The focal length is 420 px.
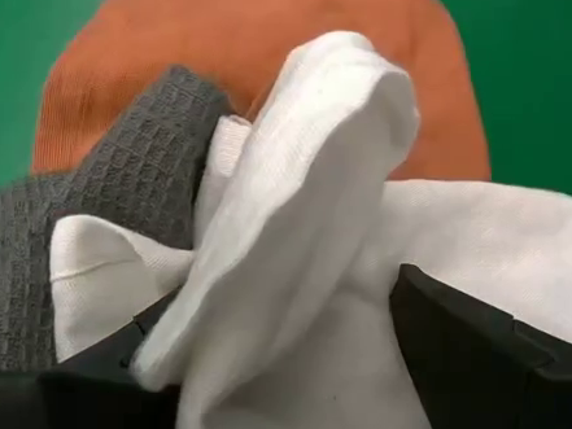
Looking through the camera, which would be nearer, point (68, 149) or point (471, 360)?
point (471, 360)

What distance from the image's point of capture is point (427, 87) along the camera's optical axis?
169mm

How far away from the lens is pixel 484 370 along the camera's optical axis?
6.8cm

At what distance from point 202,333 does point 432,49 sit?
0.506 feet

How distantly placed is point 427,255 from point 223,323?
0.064m

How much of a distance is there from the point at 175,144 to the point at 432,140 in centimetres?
9.9

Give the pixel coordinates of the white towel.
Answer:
[289, 237]

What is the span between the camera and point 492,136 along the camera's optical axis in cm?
17.6

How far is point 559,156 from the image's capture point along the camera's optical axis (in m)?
0.182

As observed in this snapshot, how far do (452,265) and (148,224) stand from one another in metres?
0.082

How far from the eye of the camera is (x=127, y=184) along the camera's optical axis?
0.100 meters

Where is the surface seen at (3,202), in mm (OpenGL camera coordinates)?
(-77, 3, -111)

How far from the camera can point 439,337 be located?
8.2 cm

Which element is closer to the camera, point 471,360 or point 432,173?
point 471,360

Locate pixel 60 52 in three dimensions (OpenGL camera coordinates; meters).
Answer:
(-0.076, 0.055, -0.137)

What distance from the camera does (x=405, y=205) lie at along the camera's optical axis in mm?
118

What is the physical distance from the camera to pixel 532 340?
0.068m

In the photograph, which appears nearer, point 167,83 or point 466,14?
point 167,83
